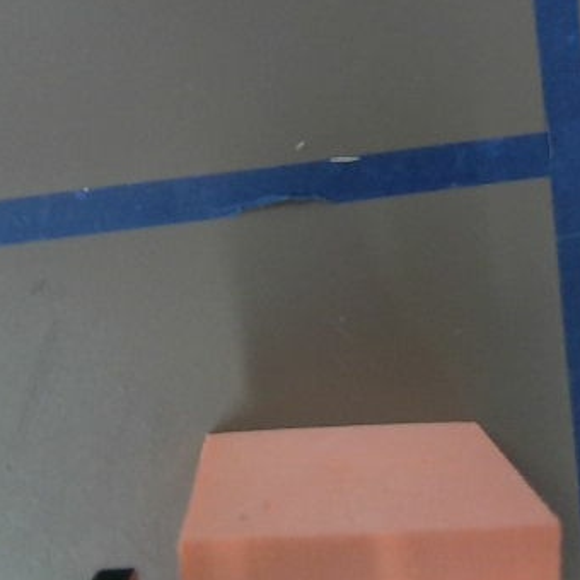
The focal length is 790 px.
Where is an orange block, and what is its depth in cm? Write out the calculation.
Pixel: (367, 563)
Edges: (181, 563), (558, 563)
Span in pixels = 558 − 181 = 377 px
Physical span ≈ 5.9 cm
Distance from the camera = focal length × physical span / span in pixels = 790 × 5.9 / 377 = 12.4 cm
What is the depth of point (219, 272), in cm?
17.7
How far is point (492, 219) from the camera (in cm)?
17.7
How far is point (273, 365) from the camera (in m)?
0.180
